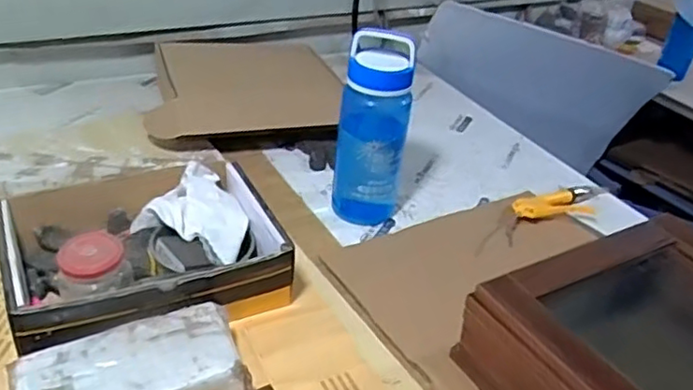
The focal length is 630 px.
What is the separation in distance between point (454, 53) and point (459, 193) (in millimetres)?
628

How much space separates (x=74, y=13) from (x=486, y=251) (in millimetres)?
936

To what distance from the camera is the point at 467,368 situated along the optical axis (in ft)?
2.402

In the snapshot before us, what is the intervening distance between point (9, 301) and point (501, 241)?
27.42 inches

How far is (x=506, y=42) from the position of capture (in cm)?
159.3

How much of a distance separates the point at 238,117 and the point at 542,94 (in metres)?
0.841

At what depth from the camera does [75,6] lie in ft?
4.167

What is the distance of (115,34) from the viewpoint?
1.333 metres

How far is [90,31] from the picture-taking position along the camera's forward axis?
129.1 centimetres

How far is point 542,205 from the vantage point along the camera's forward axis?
1.053m

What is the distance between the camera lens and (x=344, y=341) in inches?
29.55

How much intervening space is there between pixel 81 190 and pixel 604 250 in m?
0.723

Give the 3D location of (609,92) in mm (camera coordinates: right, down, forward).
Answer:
(688, -269, 1638)

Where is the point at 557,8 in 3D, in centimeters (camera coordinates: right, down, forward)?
(67.6, -59.5, 200.2)

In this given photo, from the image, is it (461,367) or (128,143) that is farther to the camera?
(128,143)

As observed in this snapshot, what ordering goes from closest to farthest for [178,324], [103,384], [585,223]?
1. [103,384]
2. [178,324]
3. [585,223]

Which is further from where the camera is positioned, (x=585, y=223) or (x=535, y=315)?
(x=585, y=223)

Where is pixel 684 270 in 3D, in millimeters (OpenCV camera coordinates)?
(435, 98, 806)

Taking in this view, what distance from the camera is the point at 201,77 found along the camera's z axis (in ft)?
4.360

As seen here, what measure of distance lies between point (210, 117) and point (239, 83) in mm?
95

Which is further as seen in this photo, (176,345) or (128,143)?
(128,143)

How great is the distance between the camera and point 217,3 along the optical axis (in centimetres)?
138.5

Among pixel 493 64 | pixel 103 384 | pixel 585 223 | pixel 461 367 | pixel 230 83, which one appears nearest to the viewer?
pixel 103 384
